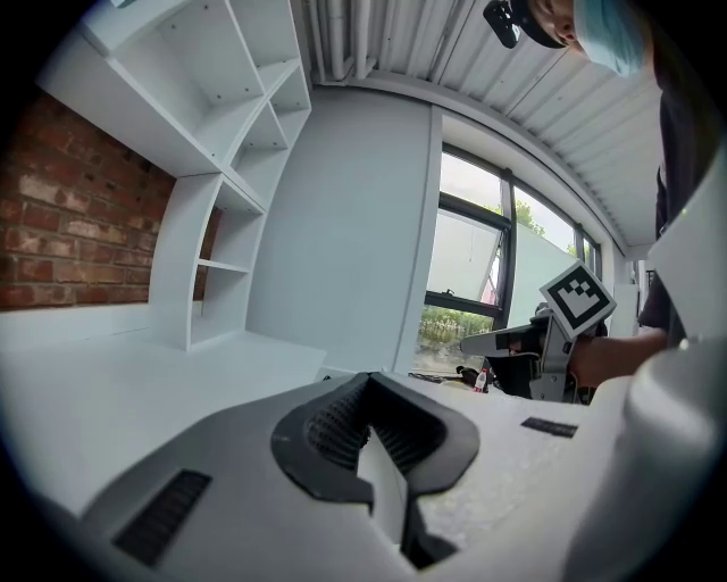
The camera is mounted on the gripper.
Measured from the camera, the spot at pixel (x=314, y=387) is 84 mm away.
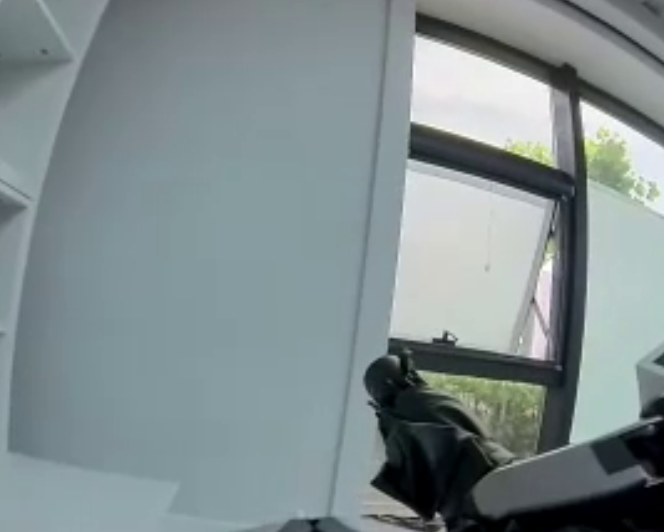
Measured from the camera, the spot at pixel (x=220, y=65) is 1129 mm away.
